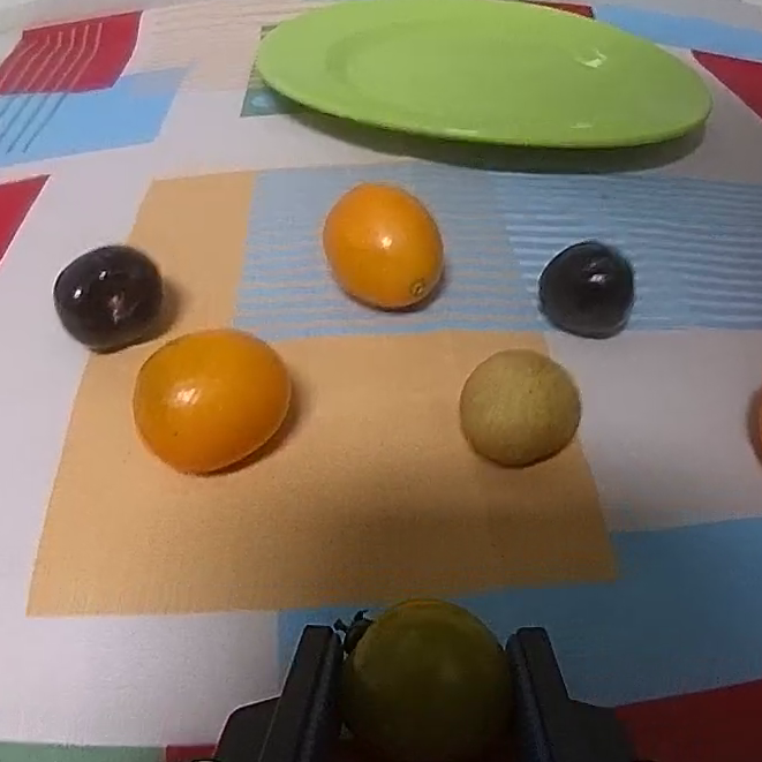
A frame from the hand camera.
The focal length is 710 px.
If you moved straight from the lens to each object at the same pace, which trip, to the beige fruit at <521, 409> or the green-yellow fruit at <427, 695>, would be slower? The beige fruit.
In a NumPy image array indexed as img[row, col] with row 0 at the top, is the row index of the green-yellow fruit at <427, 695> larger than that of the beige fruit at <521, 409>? Yes.
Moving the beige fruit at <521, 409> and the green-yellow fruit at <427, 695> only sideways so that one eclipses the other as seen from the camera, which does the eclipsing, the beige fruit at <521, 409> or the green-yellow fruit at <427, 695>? The green-yellow fruit.
